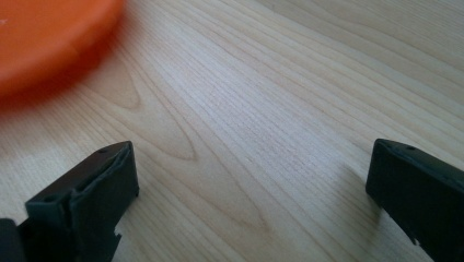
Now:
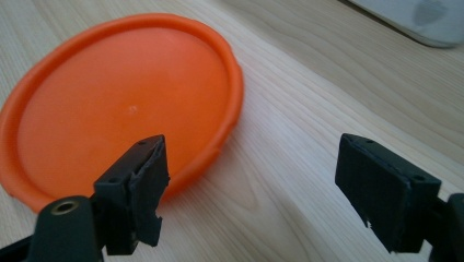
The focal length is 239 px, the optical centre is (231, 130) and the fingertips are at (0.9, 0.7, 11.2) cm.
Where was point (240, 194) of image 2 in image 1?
[121, 96]
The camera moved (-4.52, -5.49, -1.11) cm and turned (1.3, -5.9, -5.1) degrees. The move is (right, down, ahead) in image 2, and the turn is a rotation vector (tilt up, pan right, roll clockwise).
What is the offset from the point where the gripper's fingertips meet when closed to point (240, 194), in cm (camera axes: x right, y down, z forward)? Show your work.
Same point in image 1: (121, 96)
Lens distortion: small
Corrected for the turn = (121, 96) rotated by (-1.3, 5.9, 5.1) degrees = (153, 95)
Shift in y = 95 - 194 = -99 px
Pixels from centre = 95 - 130 = -35 px
Depth = (focal length · move down - pixels from centre · move ahead) / shift = (239 · (-5.49) - (-35) · (-1.11)) / (-99) = (-1312.11 - 38.85) / (-99) = -1350.96 / (-99) = 13.6 cm
Right of the camera = (x - centre x) · depth / focal length = (240 - 231) · 13.6 / 239 = 0.5 cm
Down from the camera = (y - centre y) · depth / focal length = (194 - 130) · 13.6 / 239 = 3.6 cm
From the fingertips = (right, down, depth) - fingertips = (0.5, 3.6, 13.6) - (0.9, 0.7, 11.2) = (-0.4, 2.9, 2.4) cm
Would the fingertips close on that exact spot? no
